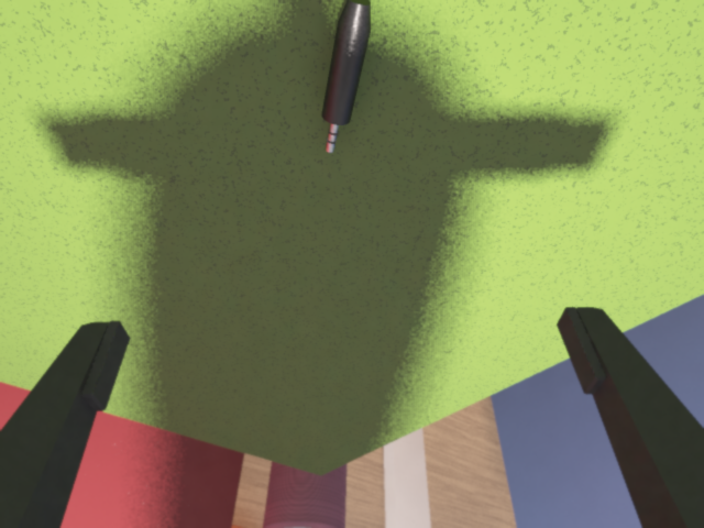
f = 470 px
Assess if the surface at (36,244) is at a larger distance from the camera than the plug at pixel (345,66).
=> Yes.
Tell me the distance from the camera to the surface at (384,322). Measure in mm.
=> 261 millimeters.
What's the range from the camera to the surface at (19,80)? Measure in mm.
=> 164 millimeters.
